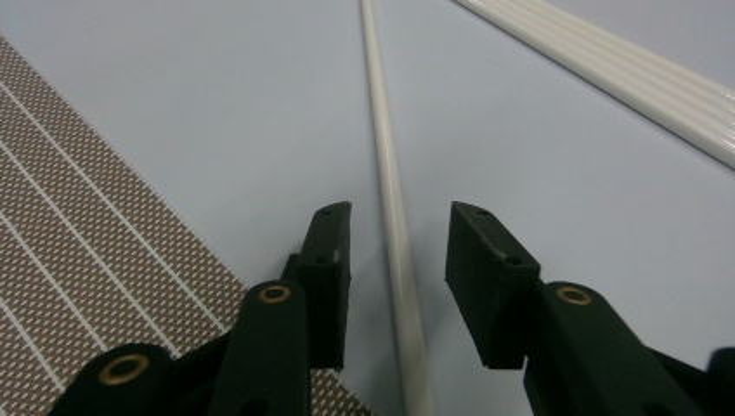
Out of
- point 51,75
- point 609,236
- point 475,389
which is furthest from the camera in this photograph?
point 51,75

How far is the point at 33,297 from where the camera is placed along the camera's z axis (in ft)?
0.36

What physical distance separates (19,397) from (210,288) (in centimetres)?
5.3

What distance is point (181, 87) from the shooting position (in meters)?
0.15

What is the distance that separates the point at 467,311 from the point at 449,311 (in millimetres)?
30

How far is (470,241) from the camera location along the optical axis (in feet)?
0.27

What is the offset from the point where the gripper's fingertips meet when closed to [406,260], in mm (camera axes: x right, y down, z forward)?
(3, 9, 6)

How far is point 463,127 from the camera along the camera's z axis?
14.4 cm

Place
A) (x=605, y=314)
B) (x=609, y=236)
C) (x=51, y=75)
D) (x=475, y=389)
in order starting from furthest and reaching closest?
(x=51, y=75), (x=609, y=236), (x=475, y=389), (x=605, y=314)

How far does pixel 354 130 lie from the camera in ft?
0.47

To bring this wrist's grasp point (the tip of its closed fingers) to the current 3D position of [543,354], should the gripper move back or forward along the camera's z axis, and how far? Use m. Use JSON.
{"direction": "back", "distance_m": 0.048}

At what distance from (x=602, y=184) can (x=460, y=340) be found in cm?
7.8

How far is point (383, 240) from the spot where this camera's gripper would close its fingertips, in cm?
1.0

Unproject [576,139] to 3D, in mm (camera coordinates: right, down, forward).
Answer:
(80, -26, 143)

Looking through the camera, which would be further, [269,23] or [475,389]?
[269,23]

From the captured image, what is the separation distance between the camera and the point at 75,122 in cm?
13.9

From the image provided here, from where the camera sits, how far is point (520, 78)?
0.16 meters

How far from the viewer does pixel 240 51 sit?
159 mm

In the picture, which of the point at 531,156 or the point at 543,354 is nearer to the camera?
the point at 543,354

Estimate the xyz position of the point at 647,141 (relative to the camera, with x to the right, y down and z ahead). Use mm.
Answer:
(108, -26, 144)

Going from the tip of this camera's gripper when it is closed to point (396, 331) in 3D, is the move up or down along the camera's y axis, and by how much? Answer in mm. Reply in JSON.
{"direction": "down", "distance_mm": 29}

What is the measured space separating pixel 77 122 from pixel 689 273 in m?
0.22

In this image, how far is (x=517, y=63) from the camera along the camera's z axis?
0.525 ft

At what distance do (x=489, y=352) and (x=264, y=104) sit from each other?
0.12 m

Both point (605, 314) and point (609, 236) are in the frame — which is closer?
point (605, 314)

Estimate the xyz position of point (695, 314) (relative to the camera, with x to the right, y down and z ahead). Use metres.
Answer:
(0.101, 0.033, 0.114)
